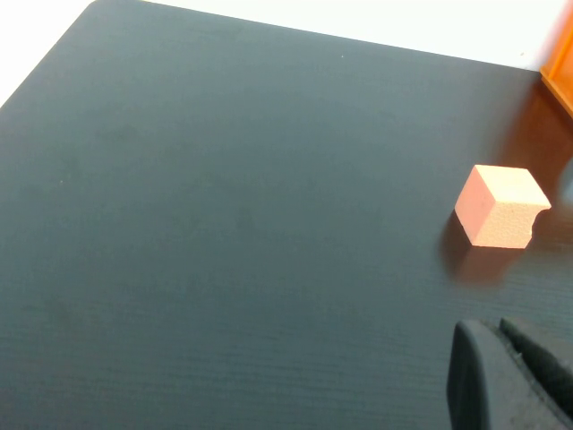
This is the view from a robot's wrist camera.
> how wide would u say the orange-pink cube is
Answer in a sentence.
For the orange-pink cube, the width is 0.052 m.
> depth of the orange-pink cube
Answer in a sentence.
The orange-pink cube appears at a camera distance of 0.323 m.
